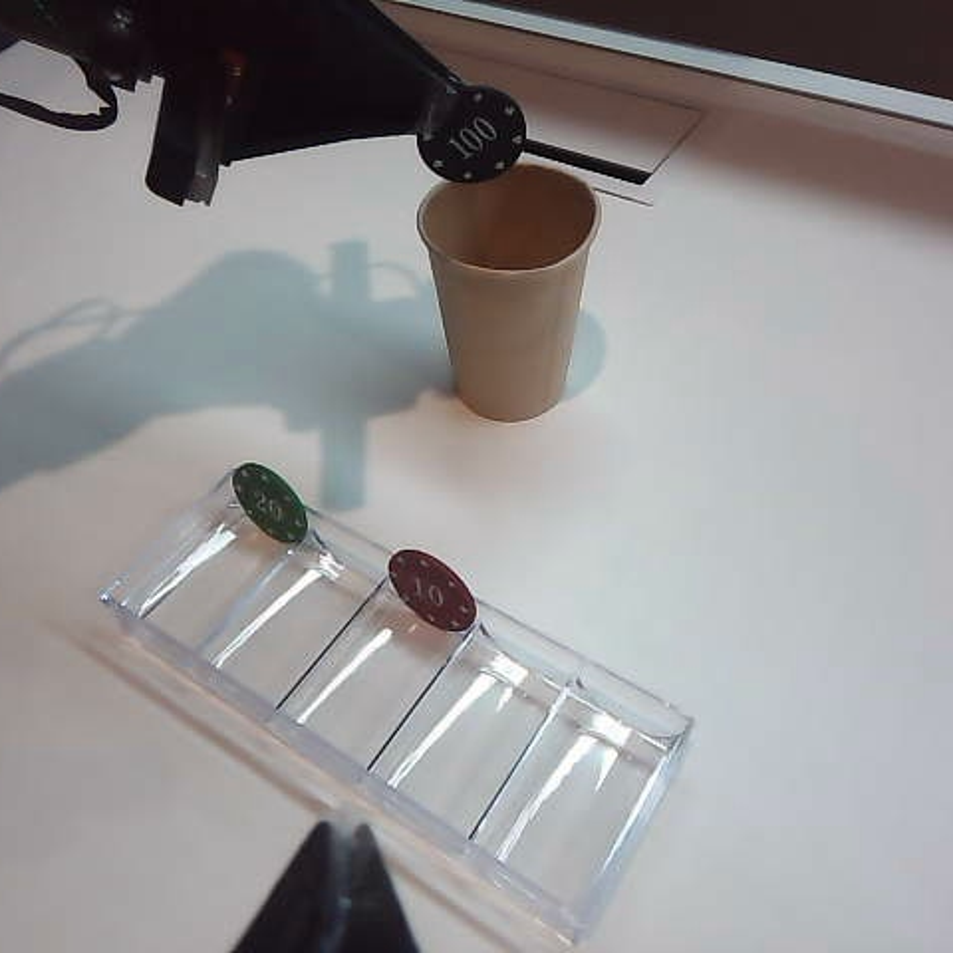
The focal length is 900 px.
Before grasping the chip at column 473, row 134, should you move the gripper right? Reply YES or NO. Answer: YES.
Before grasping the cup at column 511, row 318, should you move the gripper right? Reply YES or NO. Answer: YES.
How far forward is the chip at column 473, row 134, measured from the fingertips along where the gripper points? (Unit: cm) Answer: 26.9
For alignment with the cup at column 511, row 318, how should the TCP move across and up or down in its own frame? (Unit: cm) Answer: right by 3.7 and down by 5.3
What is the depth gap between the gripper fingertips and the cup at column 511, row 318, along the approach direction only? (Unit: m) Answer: 0.277
